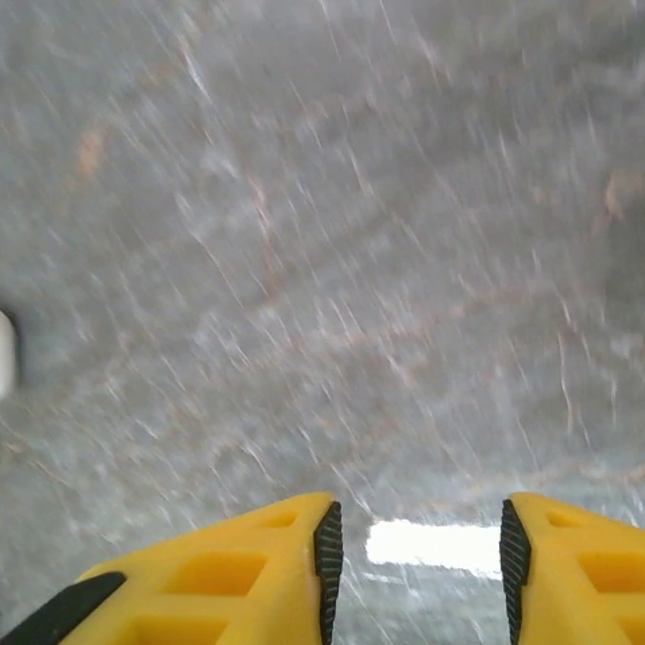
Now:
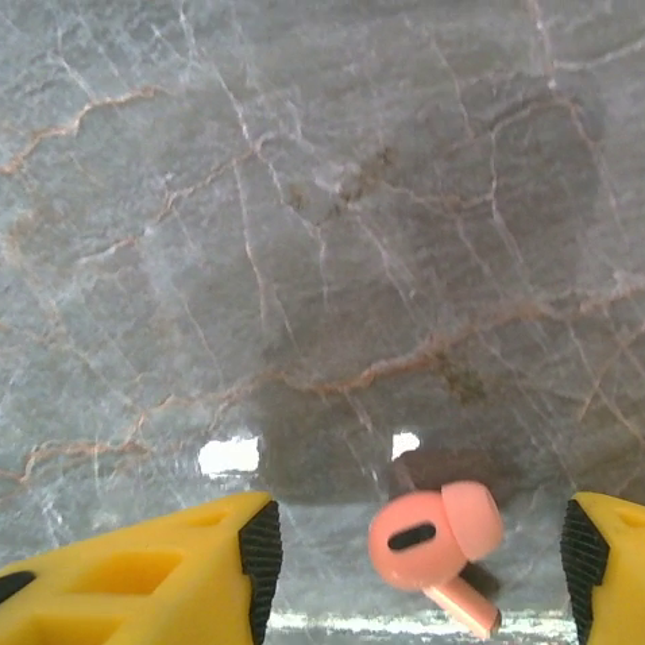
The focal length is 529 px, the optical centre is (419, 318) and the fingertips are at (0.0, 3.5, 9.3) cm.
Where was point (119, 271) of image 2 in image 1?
[475, 395]
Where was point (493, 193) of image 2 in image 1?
out of view
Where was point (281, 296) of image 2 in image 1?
[583, 415]
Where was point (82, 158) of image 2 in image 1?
[463, 329]
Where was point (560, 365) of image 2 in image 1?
out of view
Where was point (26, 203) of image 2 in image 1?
[425, 353]
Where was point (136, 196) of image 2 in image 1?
[493, 351]
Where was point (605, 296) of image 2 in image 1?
out of view
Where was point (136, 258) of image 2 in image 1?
[488, 388]
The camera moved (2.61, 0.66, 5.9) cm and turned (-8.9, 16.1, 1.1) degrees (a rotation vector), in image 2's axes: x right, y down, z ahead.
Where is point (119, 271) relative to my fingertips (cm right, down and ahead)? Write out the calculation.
In image 1: (475, 395)
Lens distortion: small
With the camera's turn undone = (475, 395) rotated by (8.9, -16.1, -1.1) degrees = (326, 312)
Parallax in x = 326 - 119 = 207 px
Pixels from centre = 326 - 419 = -93 px
Depth = (focal length * move right - pixels from centre * move ahead) / parallax = (529 * 2.61 - (-93) * 5.9) / 207 = (1380.69 - (-548.7)) / 207 = 1929.39 / 207 = 9.3 cm
Right of the camera = (x - centre x) * depth / focal length = (119 - 419) * 9.3 / 529 = -5.3 cm
Down from the camera = (y - centre y) * depth / focal length = (271 - 318) * 9.3 / 529 = -0.8 cm
From the fingertips = (right, down, depth) - fingertips = (-5.3, -0.8, 9.3) - (0.0, 3.5, 9.3) = (-5.3, -4.3, 0.0) cm
Between the fingers? no
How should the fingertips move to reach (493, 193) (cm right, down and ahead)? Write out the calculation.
In image 1: out of view, so can't triangulate
Depth by eye ~ 7.9 cm
Right of the camera = (x - centre x) * depth / focal length = (493 - 419) * 7.9 / 529 = 1.1 cm
Down from the camera = (y - centre y) * depth / focal length = (193 - 318) * 7.9 / 529 = -1.9 cm
From the fingertips = (right, down, depth) - fingertips = (1.1, -1.9, 7.9) - (0.0, 3.5, 9.3) = (1.1, -5.4, -1.4) cm
Between the fingers? no
